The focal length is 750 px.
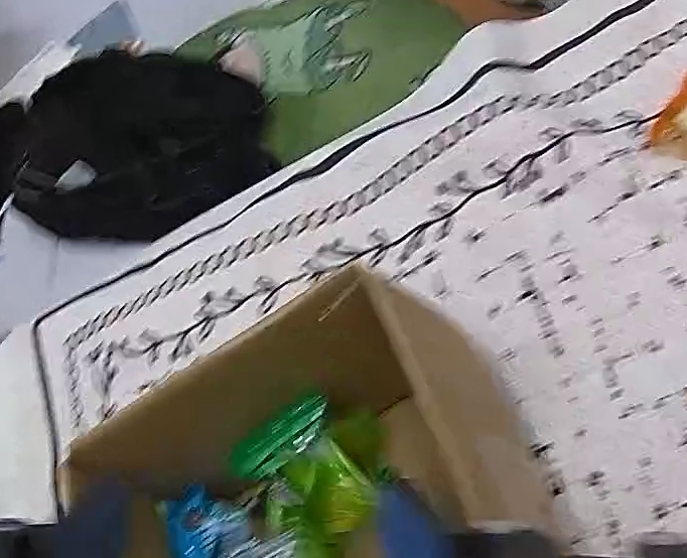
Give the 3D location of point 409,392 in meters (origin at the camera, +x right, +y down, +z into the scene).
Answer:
(0.028, 0.048, 0.317)

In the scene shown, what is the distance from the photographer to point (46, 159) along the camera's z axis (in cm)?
94.9

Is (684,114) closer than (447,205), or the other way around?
(684,114)

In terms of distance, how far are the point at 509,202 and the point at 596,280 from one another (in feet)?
0.19

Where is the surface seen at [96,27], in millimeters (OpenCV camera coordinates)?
(-509, -536, 1466)

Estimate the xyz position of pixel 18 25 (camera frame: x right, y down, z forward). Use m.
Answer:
(-0.809, -0.658, 1.714)

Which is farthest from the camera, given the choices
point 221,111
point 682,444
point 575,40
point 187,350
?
point 221,111

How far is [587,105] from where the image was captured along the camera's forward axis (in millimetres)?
336

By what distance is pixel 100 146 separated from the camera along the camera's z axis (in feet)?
3.11

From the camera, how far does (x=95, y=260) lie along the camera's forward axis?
38.33 inches

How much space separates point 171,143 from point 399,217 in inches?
27.11

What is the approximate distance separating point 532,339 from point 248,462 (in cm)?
12.8

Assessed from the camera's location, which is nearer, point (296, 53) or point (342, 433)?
point (342, 433)

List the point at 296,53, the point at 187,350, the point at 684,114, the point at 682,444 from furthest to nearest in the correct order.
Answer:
the point at 296,53 → the point at 187,350 → the point at 684,114 → the point at 682,444

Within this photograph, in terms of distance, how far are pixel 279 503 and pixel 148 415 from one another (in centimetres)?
7.3

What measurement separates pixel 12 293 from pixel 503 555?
1.02 metres

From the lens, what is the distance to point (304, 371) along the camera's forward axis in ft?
0.93

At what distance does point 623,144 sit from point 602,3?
0.312 ft

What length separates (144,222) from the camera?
0.95 metres

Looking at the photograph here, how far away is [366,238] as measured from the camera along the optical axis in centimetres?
37.3

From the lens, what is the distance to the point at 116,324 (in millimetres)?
420

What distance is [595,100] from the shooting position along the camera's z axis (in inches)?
13.22

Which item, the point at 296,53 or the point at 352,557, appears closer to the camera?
the point at 352,557
